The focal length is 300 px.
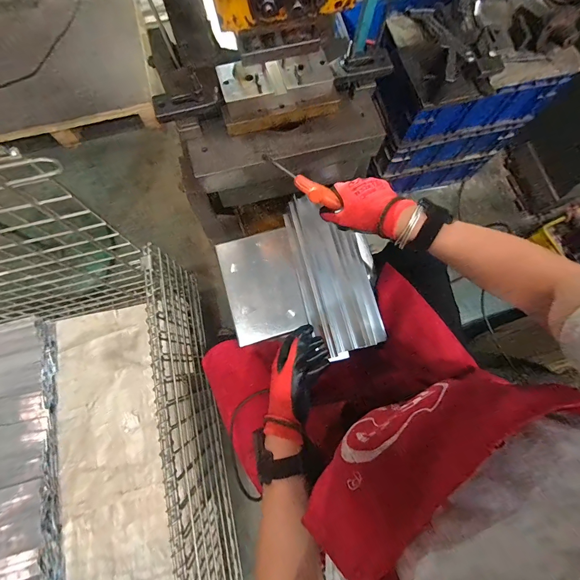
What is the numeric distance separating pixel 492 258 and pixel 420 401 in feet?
0.649

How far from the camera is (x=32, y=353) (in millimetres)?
1179

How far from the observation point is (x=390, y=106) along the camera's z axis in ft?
2.937

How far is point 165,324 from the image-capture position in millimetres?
733

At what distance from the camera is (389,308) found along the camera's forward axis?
0.578 meters

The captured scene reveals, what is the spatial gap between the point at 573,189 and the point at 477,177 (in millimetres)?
410

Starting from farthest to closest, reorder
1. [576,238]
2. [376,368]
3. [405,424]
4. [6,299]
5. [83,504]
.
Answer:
[576,238], [83,504], [6,299], [376,368], [405,424]

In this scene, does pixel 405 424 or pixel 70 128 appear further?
pixel 70 128

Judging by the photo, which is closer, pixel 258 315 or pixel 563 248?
pixel 258 315

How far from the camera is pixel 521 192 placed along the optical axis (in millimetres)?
1296

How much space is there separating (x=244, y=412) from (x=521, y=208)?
1.391 metres

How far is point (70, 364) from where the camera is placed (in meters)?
0.948

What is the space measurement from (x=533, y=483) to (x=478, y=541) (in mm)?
54

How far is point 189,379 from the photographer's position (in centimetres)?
78.5

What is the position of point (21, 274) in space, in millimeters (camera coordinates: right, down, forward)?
(-598, -35, 673)

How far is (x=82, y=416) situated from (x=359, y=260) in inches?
36.71

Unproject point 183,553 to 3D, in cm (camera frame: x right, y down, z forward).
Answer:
(-19.9, 49.1, 58.1)

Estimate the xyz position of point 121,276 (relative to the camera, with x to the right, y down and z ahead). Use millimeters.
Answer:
(-460, -37, 827)

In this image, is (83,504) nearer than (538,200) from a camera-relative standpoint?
Yes

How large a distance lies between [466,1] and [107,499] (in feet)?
5.559

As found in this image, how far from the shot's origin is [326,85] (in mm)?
516

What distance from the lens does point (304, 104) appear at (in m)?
0.528

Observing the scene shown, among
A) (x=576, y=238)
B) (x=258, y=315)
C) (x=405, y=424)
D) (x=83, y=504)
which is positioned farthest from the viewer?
(x=576, y=238)
